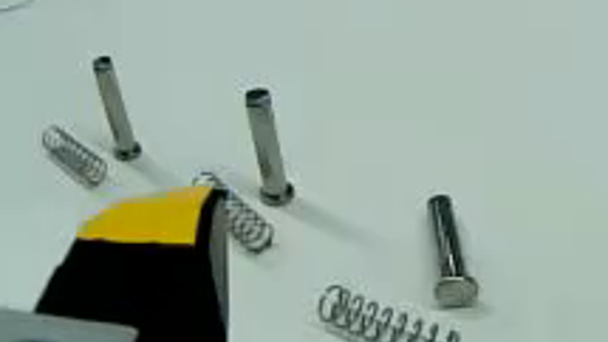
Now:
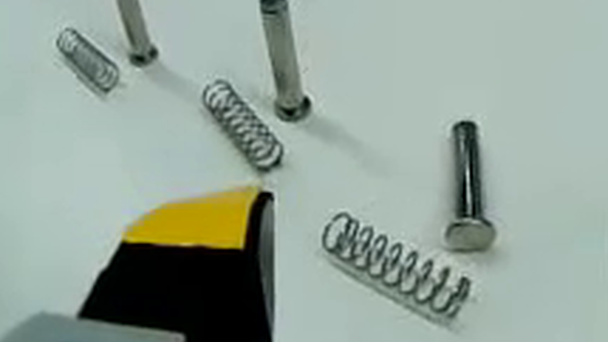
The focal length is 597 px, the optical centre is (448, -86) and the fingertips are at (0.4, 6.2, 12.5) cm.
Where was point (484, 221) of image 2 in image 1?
[468, 279]
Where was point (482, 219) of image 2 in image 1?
[465, 276]
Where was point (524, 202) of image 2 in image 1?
[505, 262]
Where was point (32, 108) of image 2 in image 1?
[21, 203]
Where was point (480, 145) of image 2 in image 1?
[455, 216]
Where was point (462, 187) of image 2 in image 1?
[443, 253]
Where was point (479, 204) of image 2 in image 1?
[461, 267]
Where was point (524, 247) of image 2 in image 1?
[508, 304]
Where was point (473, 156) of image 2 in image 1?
[450, 226]
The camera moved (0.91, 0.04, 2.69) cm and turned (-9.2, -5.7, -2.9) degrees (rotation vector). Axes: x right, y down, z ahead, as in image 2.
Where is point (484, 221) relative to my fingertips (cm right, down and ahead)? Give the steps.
Same point in image 1: (468, 279)
Lens distortion: too large to triangulate
Depth ≈ 18.2 cm
Right of the camera ≈ 1.2 cm
Down from the camera ≈ 10.3 cm
Offset = (right, down, depth) − fingertips = (1.2, 10.3, 18.2) − (0.4, 6.2, 12.5) = (0.8, 4.1, 5.7) cm
If I closed now, would that point be between the fingertips? no
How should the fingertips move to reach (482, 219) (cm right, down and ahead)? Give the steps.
Same point in image 1: (465, 276)
Lens distortion: too large to triangulate
Depth ≈ 18.2 cm
Right of the camera ≈ 1.1 cm
Down from the camera ≈ 10.2 cm
Offset = (right, down, depth) − fingertips = (1.1, 10.2, 18.2) − (0.4, 6.2, 12.5) = (0.7, 4.0, 5.7) cm
If I closed now, would that point be between the fingertips? no
